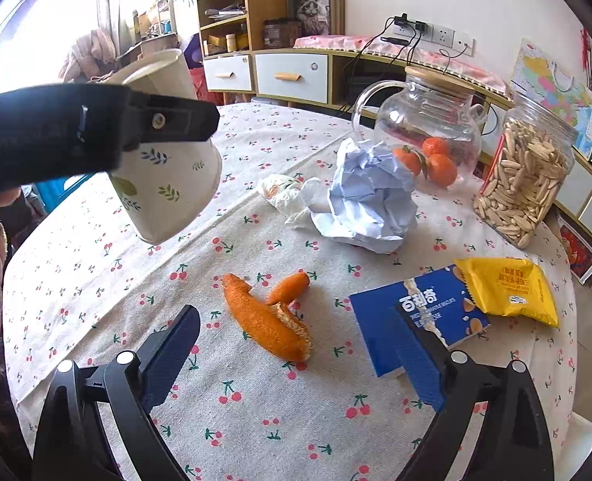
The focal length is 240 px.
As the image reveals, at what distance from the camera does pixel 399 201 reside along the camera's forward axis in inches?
6.85

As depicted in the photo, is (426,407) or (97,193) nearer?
(426,407)

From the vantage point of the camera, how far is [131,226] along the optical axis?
21.7cm

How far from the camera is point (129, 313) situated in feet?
0.49

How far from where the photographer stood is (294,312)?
0.522 ft

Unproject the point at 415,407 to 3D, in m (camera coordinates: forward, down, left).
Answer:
(0.108, 0.102, -0.073)

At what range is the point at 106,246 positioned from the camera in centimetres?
19.8

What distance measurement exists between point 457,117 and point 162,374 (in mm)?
305

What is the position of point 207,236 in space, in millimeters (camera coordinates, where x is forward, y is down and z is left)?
(201, -4, 77)

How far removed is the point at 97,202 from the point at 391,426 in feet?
1.33

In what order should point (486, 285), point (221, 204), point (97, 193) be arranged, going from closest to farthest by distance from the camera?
point (486, 285)
point (221, 204)
point (97, 193)

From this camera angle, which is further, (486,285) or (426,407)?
(486,285)

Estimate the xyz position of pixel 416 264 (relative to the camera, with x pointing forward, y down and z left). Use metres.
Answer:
(0.180, 0.019, -0.098)

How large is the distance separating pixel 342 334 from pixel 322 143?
247 mm

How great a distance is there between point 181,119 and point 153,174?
3.1 centimetres

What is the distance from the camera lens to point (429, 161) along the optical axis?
0.742 feet

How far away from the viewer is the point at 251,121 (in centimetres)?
37.3

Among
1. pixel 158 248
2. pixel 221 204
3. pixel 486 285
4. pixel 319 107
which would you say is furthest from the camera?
pixel 319 107

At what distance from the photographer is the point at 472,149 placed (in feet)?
0.65

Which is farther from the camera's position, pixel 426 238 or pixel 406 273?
pixel 426 238

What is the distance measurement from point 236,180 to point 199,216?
0.204 ft

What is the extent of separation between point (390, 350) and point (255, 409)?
0.281 feet

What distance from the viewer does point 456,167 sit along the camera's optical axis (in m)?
0.22
